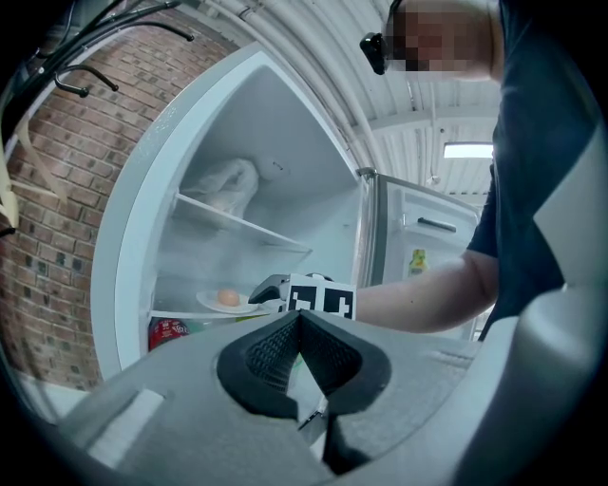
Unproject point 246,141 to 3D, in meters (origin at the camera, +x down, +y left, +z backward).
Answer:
(-0.254, 0.146, -0.307)

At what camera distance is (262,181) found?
1.577ft

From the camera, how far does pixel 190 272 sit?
0.414 meters

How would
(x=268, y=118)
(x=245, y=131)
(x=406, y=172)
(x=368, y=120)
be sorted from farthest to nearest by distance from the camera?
(x=406, y=172)
(x=368, y=120)
(x=245, y=131)
(x=268, y=118)

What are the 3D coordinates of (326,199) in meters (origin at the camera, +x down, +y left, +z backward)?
(-0.152, -0.080, -0.502)

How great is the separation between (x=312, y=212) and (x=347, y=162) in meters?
0.222

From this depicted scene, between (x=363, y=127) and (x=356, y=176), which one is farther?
(x=363, y=127)

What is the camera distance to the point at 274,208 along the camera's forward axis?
2.139 feet

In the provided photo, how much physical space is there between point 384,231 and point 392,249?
0.055 meters

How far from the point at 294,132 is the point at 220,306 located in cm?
41.9

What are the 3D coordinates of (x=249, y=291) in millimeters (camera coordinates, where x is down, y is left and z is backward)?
(224, 243, -595)

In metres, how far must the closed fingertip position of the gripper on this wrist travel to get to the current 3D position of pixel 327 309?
0.038

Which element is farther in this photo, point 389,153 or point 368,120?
point 389,153

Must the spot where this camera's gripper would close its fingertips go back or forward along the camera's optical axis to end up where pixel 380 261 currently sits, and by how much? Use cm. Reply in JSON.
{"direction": "forward", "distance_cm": 24.1}

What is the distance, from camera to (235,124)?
0.837 feet

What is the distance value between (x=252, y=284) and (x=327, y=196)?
491 mm

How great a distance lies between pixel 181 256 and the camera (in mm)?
393

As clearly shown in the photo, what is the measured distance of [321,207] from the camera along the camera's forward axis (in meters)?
0.508

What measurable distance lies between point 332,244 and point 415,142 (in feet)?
7.227

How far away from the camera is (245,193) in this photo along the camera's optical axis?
38.7 centimetres

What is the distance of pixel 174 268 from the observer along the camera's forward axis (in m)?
0.371

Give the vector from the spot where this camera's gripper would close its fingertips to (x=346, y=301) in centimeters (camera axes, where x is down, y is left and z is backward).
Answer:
(1.5, -4.0, -4.4)

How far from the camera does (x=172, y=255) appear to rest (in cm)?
36.8

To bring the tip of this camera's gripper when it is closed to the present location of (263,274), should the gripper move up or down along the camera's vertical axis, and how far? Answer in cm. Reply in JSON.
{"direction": "down", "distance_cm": 9.2}

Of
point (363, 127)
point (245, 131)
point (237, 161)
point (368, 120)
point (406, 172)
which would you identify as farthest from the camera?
point (406, 172)

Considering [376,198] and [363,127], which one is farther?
[363,127]

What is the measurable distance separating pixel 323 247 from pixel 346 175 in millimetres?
238
